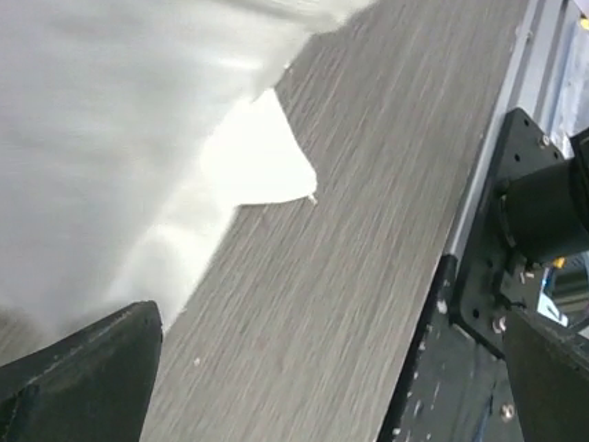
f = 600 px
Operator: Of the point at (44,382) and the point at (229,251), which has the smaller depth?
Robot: The point at (44,382)
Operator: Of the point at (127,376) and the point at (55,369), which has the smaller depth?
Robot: The point at (55,369)
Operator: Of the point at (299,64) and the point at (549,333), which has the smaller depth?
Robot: The point at (549,333)
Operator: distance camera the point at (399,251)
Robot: About 35.4 cm
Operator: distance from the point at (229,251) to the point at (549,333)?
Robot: About 19.1 cm
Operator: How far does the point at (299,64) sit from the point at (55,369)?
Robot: About 28.0 cm
